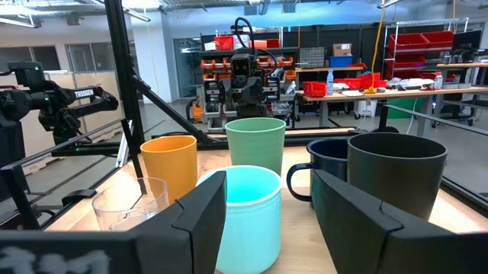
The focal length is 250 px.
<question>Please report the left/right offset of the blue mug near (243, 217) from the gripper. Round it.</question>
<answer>0.01m to the left, more or less.</answer>
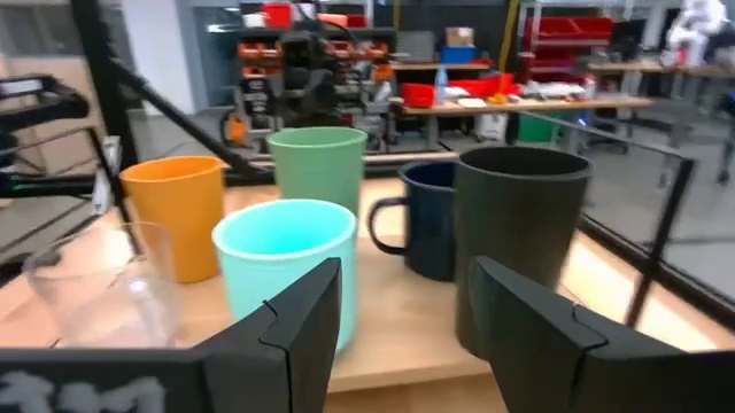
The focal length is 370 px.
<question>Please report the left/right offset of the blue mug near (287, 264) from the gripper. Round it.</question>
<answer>0.05m to the left, more or less.</answer>
